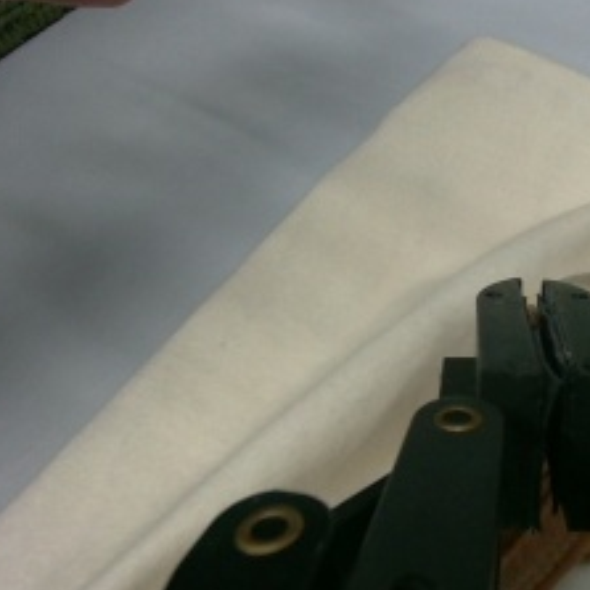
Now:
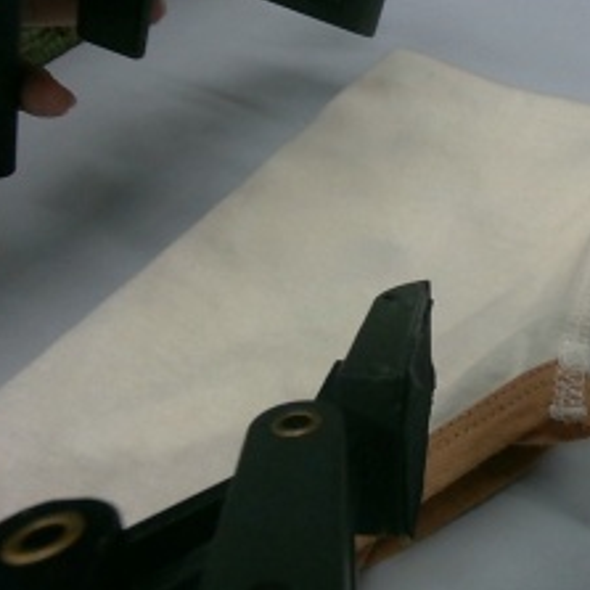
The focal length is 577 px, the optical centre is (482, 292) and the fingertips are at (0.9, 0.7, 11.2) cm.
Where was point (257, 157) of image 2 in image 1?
[294, 194]
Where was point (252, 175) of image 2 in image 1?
[293, 212]
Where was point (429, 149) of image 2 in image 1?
[531, 180]
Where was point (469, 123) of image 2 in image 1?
[582, 145]
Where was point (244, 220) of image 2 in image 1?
[290, 273]
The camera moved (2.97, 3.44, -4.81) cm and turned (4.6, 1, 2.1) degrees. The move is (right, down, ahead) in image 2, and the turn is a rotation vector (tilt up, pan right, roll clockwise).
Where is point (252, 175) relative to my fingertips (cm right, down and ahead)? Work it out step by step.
In image 1: (293, 212)
Lens distortion: small
Without the rotation = (293, 212) rotated by (-4.6, -1, -2.1) degrees = (281, 266)
Disparity in y = 266 - 175 = 91 px
Pixels from centre = 266 - 292 = -26 px
Depth = (focal length * move down - pixels from centre * move ahead) / disparity = (577 * 3.44 - (-26) * (-4.81)) / 91 = (1984.88 - 125.06) / 91 = 1859.82 / 91 = 20.4 cm
Right of the camera = (x - centre x) * depth / focal length = (252 - 482) * 20.4 / 577 = -8.1 cm
Down from the camera = (y - centre y) * depth / focal length = (175 - 292) * 20.4 / 577 = -4.1 cm
From the fingertips = (right, down, depth) - fingertips = (-8.1, -4.1, 20.4) - (0.9, 0.7, 11.2) = (-9.0, -4.8, 9.2) cm
Would closing now pinch that exact spot? no
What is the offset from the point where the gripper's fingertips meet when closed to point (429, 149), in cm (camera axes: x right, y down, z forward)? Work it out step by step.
In image 1: (531, 180)
Lens distortion: small
Without the rotation = (531, 180) rotated by (-4.6, -1, -2.1) degrees = (517, 226)
Disparity in x = 517 - 429 = 88 px
Pixels from centre = 517 - 482 = 35 px
Depth = (focal length * move right - pixels from centre * move ahead) / disparity = (577 * 2.97 - 35 * (-4.81)) / 88 = (1713.69 - (-168.35)) / 88 = 1882.04 / 88 = 21.4 cm
Right of the camera = (x - centre x) * depth / focal length = (429 - 482) * 21.4 / 577 = -2.0 cm
Down from the camera = (y - centre y) * depth / focal length = (149 - 292) * 21.4 / 577 = -5.3 cm
From the fingertips = (right, down, depth) - fingertips = (-2.0, -5.3, 21.4) - (0.9, 0.7, 11.2) = (-2.9, -6.0, 10.2) cm
Would closing now pinch that exact spot? no
